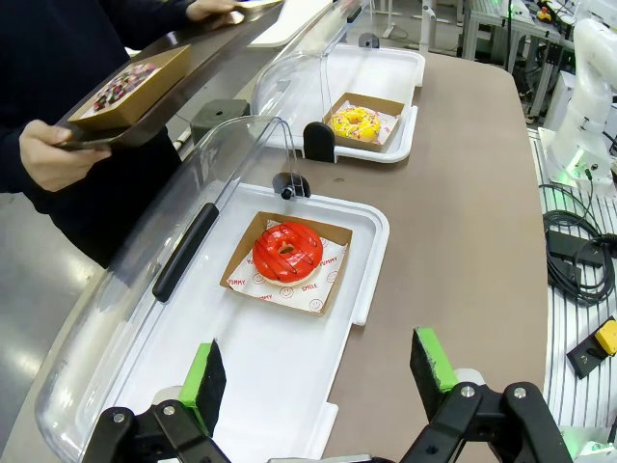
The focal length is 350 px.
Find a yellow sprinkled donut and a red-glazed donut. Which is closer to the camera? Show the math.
Yellow sprinkled donut: at (352, 122), depth ≈ 62.3 cm
Red-glazed donut: at (287, 251), depth ≈ 45.9 cm
Compare the depths: 45.9 < 62.3
Closer to the camera: red-glazed donut
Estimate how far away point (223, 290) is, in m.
0.462
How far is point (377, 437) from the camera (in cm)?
33.7
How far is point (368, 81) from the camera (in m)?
0.753
